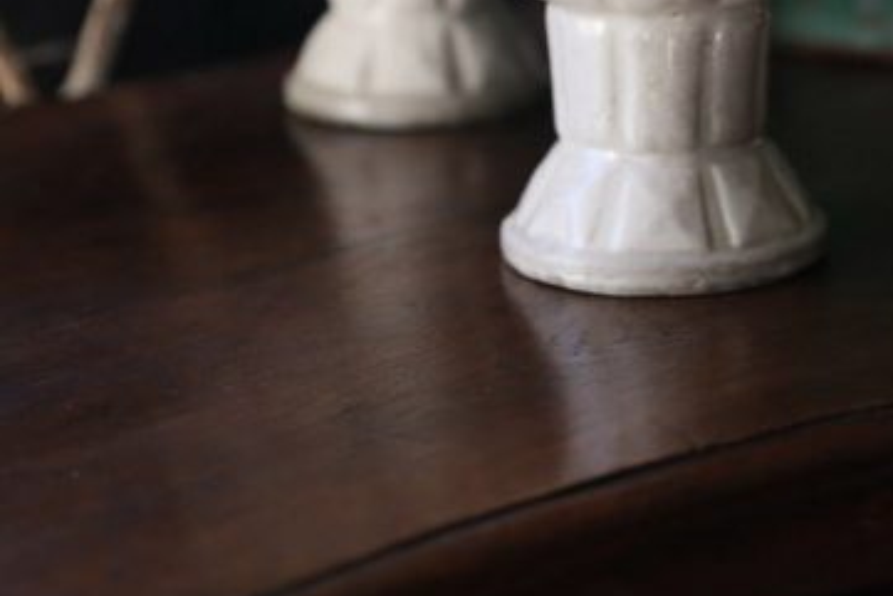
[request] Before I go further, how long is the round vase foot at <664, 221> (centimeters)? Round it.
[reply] 9 cm
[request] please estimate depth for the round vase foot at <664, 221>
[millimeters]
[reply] 1058 mm
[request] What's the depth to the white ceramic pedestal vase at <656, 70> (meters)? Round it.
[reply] 1.06 m
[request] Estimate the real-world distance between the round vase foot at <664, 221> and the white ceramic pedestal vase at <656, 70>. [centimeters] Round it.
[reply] 4 cm
